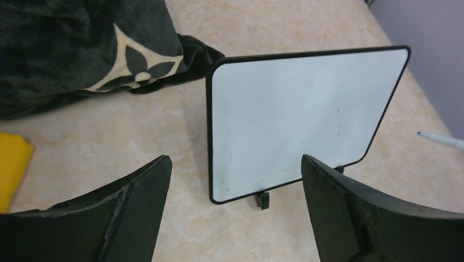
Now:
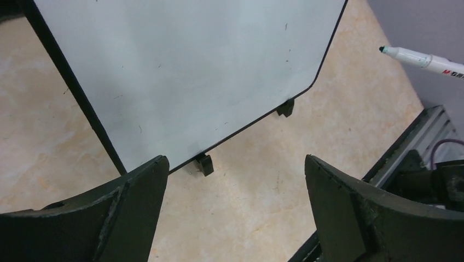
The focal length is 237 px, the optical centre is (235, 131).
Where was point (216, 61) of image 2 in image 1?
[286, 124]
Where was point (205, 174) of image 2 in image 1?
[262, 208]
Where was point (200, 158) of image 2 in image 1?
[261, 193]
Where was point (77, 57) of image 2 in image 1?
[217, 110]
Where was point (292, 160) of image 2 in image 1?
hidden
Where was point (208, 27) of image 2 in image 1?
[285, 104]
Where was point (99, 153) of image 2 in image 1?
[194, 173]
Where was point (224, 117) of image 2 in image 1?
[284, 166]
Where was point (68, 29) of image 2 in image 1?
[219, 97]
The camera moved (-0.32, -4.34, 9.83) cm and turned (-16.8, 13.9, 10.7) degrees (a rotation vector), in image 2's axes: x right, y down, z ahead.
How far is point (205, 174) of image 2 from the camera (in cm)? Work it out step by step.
Match in image 1: (262, 208)
Lens distortion: small
With the camera's turn undone = (262, 208) rotated by (16.8, -13.9, -10.7) degrees = (211, 135)
Shift in y = 135 − 174 = -39 px
Pixels from centre = 135 − 131 = 4 px
Depth = (focal length × move down − pixels from centre × move ahead) / shift = (237 × (-4.34) − 4 × 9.83) / (-39) = (-1028.58 − 39.32) / (-39) = -1067.9 / (-39) = 27.4 cm
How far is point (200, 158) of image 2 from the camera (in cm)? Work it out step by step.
Match in image 1: (261, 193)
Lens distortion: small
With the camera's turn undone = (261, 193) rotated by (16.8, -13.9, -10.7) degrees = (208, 122)
Shift in y = 122 − 158 = -36 px
Pixels from centre = 122 − 131 = -9 px
Depth = (focal length × move down − pixels from centre × move ahead) / shift = (237 × (-4.34) − (-9) × 9.83) / (-36) = (-1028.58 − (-88.47)) / (-36) = -940.11 / (-36) = 26.1 cm
